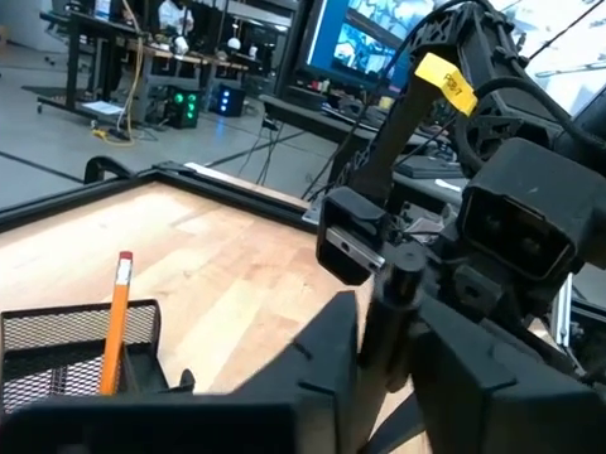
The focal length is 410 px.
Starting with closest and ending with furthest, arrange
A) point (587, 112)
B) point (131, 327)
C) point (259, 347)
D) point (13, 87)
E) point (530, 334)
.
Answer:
point (530, 334) < point (587, 112) < point (131, 327) < point (259, 347) < point (13, 87)

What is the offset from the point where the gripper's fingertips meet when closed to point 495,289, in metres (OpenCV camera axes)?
(0.068, 0.008, 0.070)

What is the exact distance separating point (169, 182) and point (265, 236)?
233 mm

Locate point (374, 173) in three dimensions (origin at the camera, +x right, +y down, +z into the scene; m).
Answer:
(0.117, -0.087, 0.659)

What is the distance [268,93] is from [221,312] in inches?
43.11

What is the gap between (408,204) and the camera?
118.1cm

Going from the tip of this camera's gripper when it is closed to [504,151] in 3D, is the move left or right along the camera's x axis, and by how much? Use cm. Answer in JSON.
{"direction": "right", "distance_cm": 6.2}

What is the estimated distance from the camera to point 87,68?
4.30 metres

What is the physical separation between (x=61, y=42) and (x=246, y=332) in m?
6.44

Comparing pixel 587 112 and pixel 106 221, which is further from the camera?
pixel 106 221

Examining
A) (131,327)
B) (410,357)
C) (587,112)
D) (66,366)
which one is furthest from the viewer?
(131,327)

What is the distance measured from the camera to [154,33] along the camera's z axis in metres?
4.22

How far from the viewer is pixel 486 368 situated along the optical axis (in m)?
0.06

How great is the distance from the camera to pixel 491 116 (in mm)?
268

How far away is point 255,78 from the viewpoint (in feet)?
18.45

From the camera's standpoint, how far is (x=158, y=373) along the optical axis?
341 mm

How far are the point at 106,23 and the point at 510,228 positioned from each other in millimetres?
4379

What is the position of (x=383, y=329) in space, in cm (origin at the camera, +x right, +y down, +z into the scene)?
(1.6, 2.1, 8.1)

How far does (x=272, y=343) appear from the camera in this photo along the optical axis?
16.55 inches

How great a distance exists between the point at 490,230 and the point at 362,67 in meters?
1.39

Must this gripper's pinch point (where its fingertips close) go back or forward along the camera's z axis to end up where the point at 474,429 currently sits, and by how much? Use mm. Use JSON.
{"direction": "back", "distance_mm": 48}

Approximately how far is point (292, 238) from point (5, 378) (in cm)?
44.5

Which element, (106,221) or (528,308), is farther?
(106,221)

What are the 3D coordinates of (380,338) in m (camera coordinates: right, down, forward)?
(0.016, 0.023, 0.083)

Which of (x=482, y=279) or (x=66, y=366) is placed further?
(x=66, y=366)

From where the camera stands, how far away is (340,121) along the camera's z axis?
1.27m

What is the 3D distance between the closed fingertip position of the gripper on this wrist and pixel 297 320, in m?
0.37
